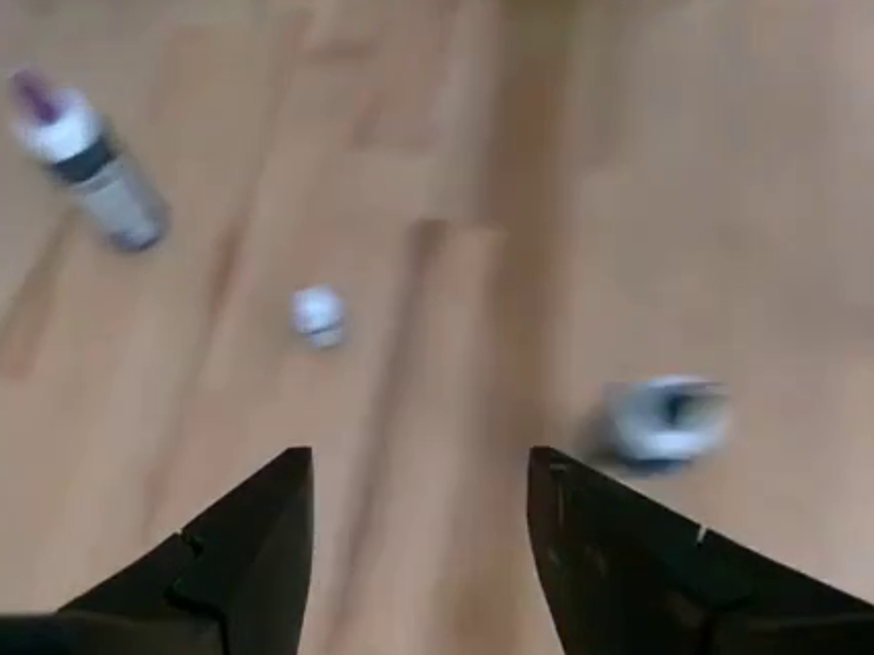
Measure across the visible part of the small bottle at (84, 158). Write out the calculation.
Physical span ≈ 3.1 cm
Edges: (60, 181), (110, 136)
Span in pixels = sqrt((110 - 60)^2 + (181 - 136)^2) = 67 px
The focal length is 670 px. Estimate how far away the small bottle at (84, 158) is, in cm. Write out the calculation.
Distance = focal length * physical span / span in pixels = 670 * 3.1 / 67 = 31.0 cm
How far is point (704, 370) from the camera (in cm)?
32.4
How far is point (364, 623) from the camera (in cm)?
29.9
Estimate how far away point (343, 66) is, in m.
0.403
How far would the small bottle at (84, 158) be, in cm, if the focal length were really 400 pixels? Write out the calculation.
Distance = focal length * physical span / span in pixels = 400 * 3.1 / 67 = 18.5 cm
